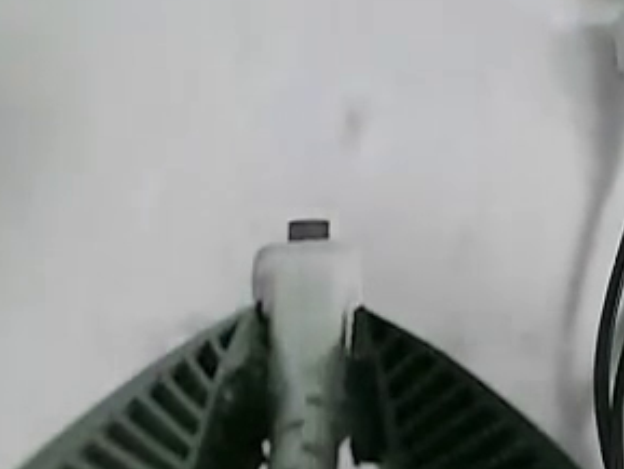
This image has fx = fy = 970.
How much farther away does the spot at pixel (178, 119) sit than the white two-prong plug near (301, 409) in centimeters? Number only. 17.5
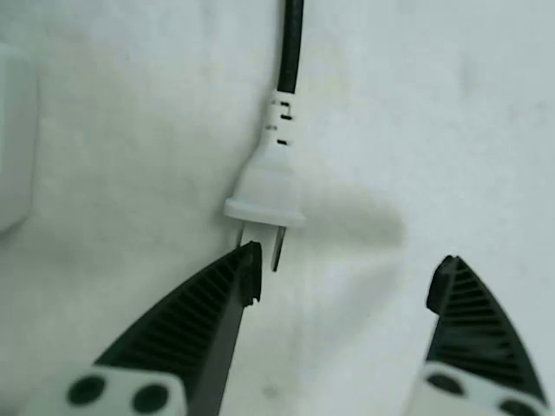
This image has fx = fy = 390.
How much farther away does the spot at pixel (393, 395) sit than the spot at pixel (135, 25) in centimeters? Number only. 4.1
